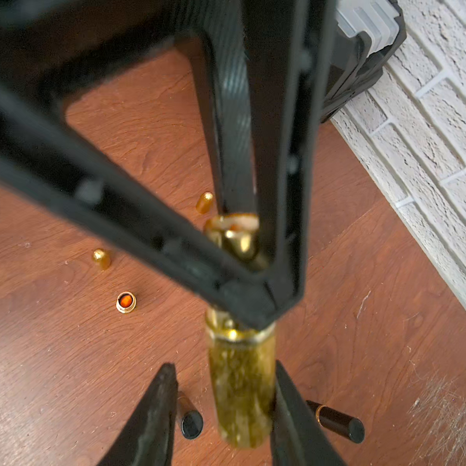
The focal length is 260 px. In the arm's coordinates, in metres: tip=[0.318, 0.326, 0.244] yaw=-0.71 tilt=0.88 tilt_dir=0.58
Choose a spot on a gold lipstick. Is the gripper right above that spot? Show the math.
Gold lipstick: pixel (242, 395)
Spot straight below the gripper: (225, 378)
Offset right in the picture: about -0.004 m
Offset up in the picture: about 0.000 m
Picture right, in the arm's axes = (cos(yaw), sin(yaw)) = (cos(-0.71), sin(-0.71)) = (0.758, -0.652)
Picture up, in the arm's axes = (-sin(yaw), cos(yaw)) = (0.652, 0.758)
Move = offset right * picture right + offset up * picture up = -0.004 * (0.758, -0.652) + 0.000 * (0.652, 0.758) = (-0.003, 0.003) m
Goal = tip + move = (0.318, 0.326) + (-0.003, 0.003) = (0.315, 0.329) m
Distance to move = sqrt((-0.003)^2 + 0.003^2) = 0.004 m
Lined up (within 0.02 m)? 0.004 < 0.02, so yes
